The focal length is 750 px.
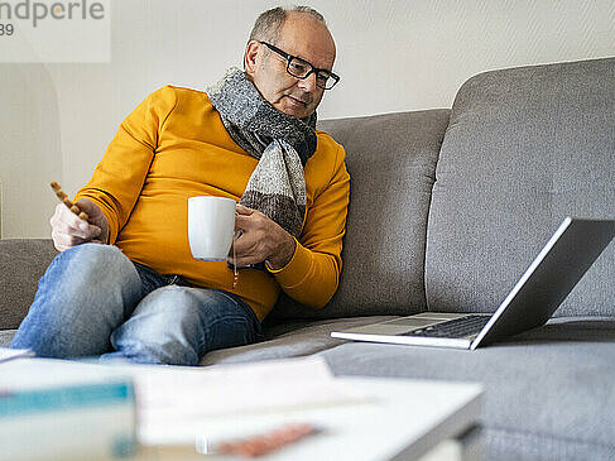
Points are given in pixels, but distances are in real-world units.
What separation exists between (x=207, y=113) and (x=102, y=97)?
1104 millimetres

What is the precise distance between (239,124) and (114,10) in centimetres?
122

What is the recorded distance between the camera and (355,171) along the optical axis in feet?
5.77

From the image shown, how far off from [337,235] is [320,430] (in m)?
1.18

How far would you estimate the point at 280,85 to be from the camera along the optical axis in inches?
66.3

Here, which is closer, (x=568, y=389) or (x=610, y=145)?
(x=568, y=389)

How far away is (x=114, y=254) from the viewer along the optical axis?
118cm

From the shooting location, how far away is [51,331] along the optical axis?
3.51 feet

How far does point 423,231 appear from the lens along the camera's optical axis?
1633 millimetres

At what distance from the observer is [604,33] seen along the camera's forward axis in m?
1.85

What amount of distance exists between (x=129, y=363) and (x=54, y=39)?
193cm

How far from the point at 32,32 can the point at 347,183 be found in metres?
1.56

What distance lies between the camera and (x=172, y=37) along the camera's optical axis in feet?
8.20

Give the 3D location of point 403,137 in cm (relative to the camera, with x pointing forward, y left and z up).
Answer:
(174, -22, 22)

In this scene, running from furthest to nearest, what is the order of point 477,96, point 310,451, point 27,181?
point 27,181 > point 477,96 > point 310,451

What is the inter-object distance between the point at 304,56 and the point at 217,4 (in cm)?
86

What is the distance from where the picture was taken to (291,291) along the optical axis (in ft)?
5.05

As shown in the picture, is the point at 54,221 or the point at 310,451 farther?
the point at 54,221

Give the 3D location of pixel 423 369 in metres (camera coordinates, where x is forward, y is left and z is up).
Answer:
(0.99, -0.15, -0.18)

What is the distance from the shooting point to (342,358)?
1074 mm

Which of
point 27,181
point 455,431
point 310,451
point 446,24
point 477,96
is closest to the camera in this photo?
point 310,451

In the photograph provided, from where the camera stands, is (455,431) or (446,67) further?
(446,67)

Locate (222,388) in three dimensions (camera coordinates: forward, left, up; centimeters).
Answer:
(58, 7, -12)
